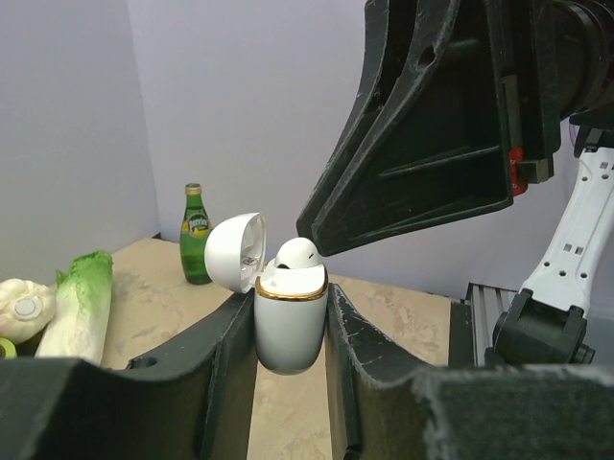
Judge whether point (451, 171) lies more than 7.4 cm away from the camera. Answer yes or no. Yes
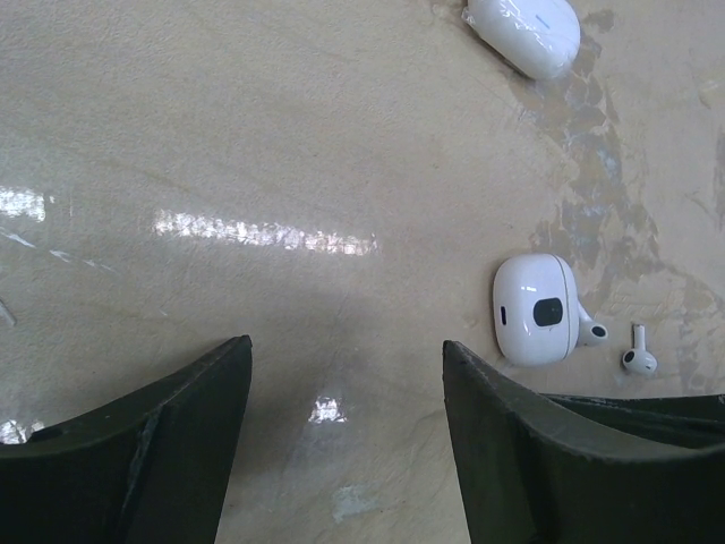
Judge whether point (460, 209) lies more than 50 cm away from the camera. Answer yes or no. No
